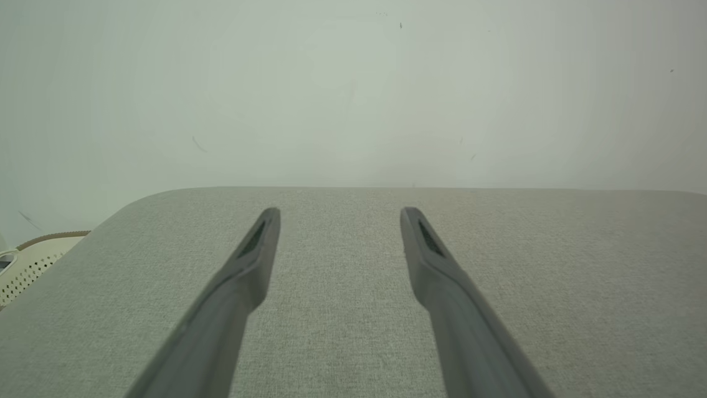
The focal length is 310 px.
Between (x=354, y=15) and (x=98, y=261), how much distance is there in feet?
1.685

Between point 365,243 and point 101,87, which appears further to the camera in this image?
point 101,87

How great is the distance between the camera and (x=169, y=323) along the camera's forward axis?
0.782ft

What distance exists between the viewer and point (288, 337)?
230 millimetres

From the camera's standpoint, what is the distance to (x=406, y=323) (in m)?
0.246

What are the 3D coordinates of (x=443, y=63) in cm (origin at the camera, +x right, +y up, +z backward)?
(16.5, 24.8, -55.2)

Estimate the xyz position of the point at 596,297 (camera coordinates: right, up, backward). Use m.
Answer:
(0.216, -0.087, -0.278)

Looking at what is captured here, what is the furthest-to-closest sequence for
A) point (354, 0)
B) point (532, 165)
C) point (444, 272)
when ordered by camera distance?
point (532, 165)
point (354, 0)
point (444, 272)

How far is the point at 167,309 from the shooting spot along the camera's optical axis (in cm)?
25.0

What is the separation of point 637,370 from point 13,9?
0.960m

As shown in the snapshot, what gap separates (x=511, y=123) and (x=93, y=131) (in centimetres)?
83.2

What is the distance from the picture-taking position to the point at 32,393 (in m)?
0.184

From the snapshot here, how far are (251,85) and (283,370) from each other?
19.28 inches

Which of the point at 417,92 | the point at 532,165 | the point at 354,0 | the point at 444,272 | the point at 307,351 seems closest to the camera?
the point at 444,272

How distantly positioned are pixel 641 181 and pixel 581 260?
0.557 m

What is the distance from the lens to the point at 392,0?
501mm

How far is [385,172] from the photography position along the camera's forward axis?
0.639m

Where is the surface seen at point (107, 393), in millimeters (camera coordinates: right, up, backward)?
(-161, -128, -187)

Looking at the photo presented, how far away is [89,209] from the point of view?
63.0 cm

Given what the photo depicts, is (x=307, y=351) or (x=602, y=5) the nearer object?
(x=307, y=351)

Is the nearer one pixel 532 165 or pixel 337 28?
pixel 337 28

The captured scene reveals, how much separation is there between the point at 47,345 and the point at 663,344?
0.482 m

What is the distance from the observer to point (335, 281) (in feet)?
0.921
